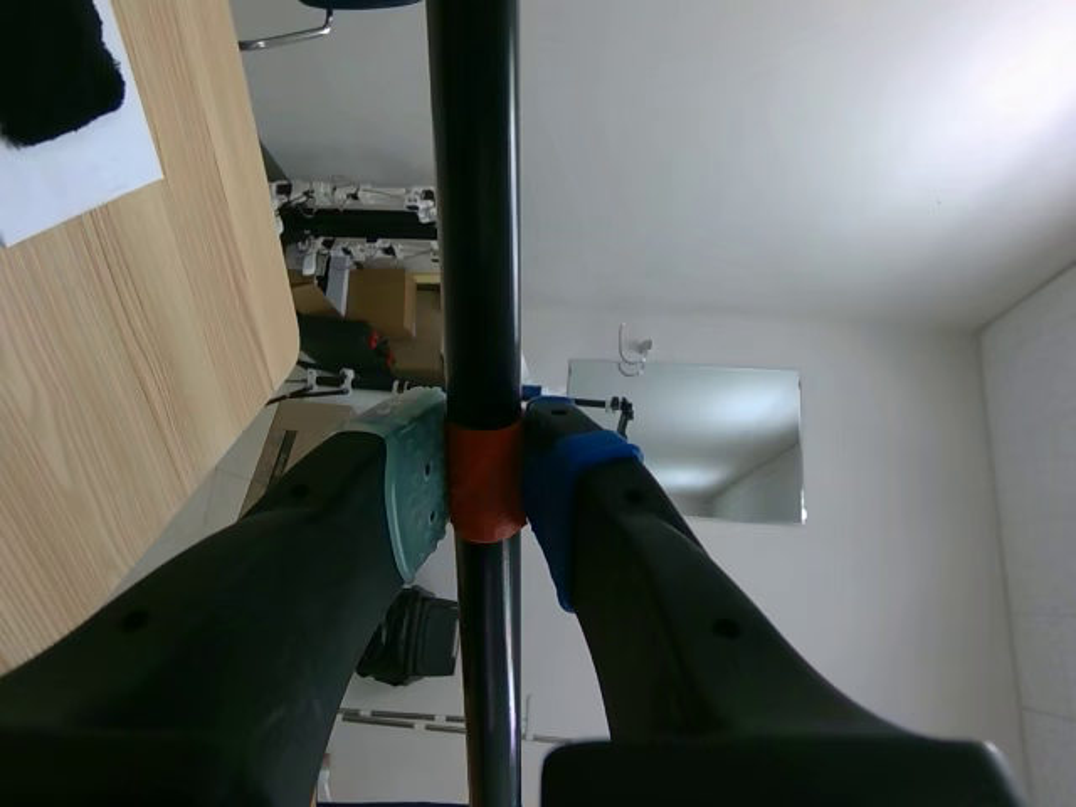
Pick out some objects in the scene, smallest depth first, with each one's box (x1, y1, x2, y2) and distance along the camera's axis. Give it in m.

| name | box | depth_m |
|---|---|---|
| black fuzzy cloth | [0, 0, 126, 146] | 0.266 |
| white paper sheet | [0, 0, 161, 247] | 0.273 |
| cardboard box | [242, 400, 355, 513] | 2.183 |
| cardboard box | [291, 282, 341, 319] | 2.231 |
| black bag | [296, 314, 393, 378] | 2.275 |
| cardboard box | [345, 267, 417, 341] | 2.425 |
| cardboard box | [392, 289, 444, 378] | 2.593 |
| rectangular mirror | [568, 360, 805, 525] | 2.700 |

